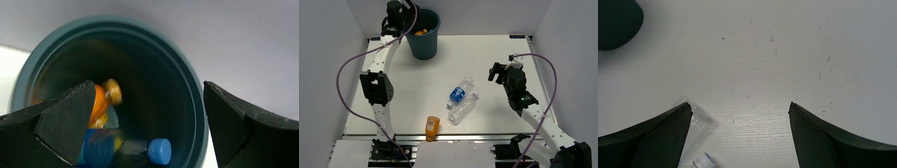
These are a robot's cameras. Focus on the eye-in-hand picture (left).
Pick whichever of the bin at (196, 106) and the orange bottle at (102, 101) is closer to the fingertips.
=> The bin
